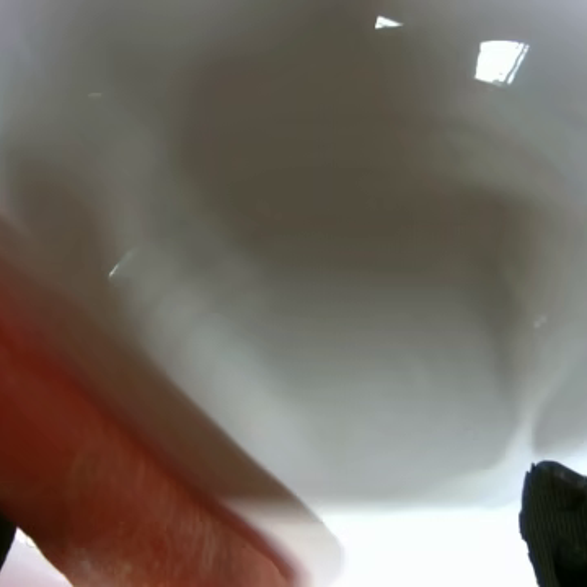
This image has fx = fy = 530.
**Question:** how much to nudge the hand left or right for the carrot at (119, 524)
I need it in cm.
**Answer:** left: 2.4 centimeters

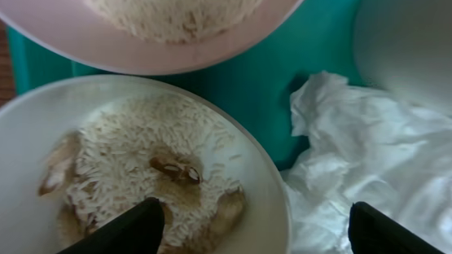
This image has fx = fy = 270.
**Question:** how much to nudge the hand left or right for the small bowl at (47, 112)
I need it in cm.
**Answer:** left: 8.4 centimeters

